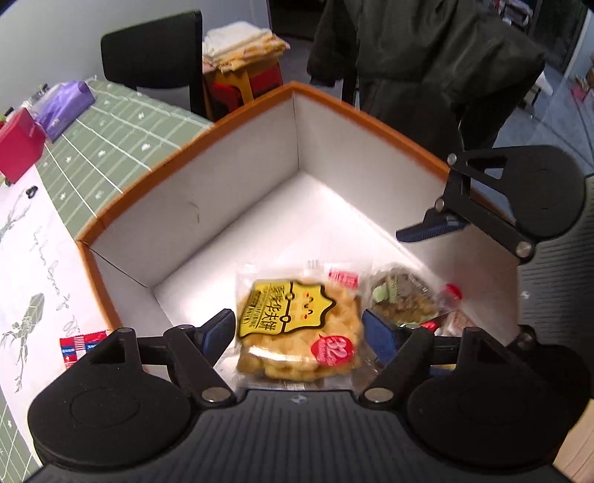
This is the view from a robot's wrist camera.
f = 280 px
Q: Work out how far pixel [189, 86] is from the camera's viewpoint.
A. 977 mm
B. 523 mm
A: B
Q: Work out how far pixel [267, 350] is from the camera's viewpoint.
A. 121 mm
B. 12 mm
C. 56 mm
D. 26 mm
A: A
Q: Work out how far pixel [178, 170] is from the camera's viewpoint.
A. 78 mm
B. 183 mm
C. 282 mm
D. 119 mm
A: B
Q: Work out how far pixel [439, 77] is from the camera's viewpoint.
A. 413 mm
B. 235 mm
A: A
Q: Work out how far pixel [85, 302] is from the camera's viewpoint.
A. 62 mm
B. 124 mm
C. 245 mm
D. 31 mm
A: C
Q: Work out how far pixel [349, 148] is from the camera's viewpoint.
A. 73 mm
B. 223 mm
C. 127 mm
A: B
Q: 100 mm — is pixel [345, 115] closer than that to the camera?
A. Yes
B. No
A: B
